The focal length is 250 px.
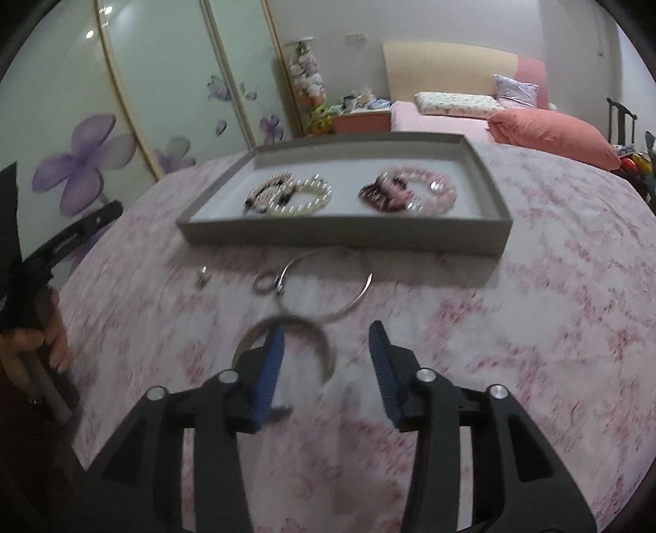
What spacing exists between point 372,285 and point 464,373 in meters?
0.09

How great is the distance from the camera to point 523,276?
150 millimetres

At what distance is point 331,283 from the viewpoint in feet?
0.61

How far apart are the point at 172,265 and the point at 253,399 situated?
24.5 centimetres

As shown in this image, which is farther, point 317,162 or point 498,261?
point 317,162

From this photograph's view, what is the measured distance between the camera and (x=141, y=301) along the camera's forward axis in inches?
8.61

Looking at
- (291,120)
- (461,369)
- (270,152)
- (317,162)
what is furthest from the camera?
(291,120)

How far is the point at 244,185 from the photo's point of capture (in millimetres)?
350

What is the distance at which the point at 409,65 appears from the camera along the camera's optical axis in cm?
147.6

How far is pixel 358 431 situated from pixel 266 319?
0.10 metres

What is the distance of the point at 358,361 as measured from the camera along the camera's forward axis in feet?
0.46

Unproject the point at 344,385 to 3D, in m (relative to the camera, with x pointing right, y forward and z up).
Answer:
(0.010, 0.132, -0.067)

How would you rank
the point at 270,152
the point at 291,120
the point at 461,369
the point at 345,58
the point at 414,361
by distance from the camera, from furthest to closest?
the point at 291,120 > the point at 345,58 > the point at 270,152 > the point at 461,369 > the point at 414,361

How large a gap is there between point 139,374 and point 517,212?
0.39 metres

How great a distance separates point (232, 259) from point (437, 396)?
8.43 inches

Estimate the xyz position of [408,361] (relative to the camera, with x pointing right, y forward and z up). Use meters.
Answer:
(0.030, 0.086, -0.035)

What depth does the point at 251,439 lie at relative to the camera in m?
0.12

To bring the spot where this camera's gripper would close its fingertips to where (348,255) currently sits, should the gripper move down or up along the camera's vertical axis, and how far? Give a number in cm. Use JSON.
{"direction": "up", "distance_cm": 4.6}

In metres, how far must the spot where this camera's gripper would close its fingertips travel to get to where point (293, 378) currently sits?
0.04

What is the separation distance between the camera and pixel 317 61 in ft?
5.47

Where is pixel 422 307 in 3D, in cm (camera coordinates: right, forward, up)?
(6.3, 15.6, -2.6)

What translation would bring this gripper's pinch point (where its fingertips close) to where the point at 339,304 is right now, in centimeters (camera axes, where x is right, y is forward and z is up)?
(0.8, 4.3, 1.1)

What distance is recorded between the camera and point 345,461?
0.10 m

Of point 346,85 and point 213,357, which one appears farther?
point 346,85

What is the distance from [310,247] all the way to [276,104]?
6.747 feet

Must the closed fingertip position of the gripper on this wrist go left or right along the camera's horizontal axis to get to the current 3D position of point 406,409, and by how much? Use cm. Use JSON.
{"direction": "right", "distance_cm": 2.3}

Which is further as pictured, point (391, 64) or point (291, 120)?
point (291, 120)
